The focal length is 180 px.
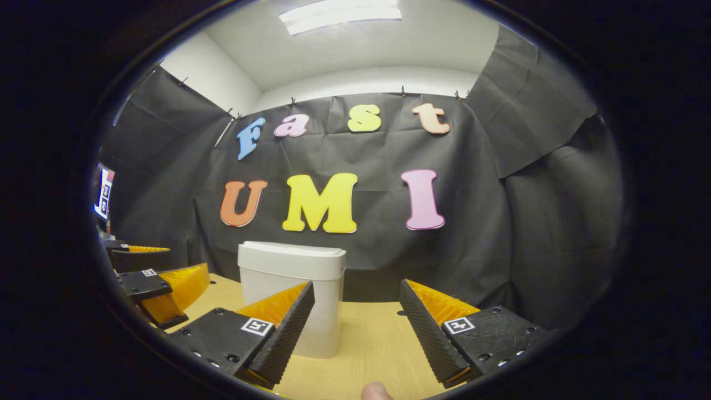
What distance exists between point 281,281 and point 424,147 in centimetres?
87.1

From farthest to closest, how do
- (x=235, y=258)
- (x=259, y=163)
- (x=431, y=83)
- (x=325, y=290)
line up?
(x=431, y=83) > (x=259, y=163) > (x=235, y=258) > (x=325, y=290)

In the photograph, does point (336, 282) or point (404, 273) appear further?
point (404, 273)

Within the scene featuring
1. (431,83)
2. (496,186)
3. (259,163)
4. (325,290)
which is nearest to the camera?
(325,290)

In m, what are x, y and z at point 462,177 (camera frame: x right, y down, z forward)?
(0.494, -0.152, 0.724)

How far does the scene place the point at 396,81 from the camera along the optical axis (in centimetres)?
140.0

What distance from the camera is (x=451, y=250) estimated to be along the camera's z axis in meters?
0.676

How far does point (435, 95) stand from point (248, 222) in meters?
1.468

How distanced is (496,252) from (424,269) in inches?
14.61

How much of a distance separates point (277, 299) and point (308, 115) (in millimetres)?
1207

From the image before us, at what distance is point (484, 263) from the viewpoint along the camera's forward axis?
0.620 metres

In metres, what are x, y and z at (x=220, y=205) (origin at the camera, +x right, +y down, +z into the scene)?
(-0.857, -0.004, 0.862)

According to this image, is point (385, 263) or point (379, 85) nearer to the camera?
point (385, 263)

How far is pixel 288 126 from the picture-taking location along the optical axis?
0.989m

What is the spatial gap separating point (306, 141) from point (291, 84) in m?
1.671

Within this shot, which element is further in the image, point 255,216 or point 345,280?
point 255,216

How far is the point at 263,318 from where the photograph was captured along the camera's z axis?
7.5 centimetres

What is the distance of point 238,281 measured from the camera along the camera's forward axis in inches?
28.64

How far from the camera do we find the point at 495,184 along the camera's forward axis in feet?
2.205

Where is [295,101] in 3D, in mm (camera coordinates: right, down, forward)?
(-478, -910, 1088)

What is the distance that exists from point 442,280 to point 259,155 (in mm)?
1263

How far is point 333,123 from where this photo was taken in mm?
954

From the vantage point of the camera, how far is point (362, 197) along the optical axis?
0.810 meters
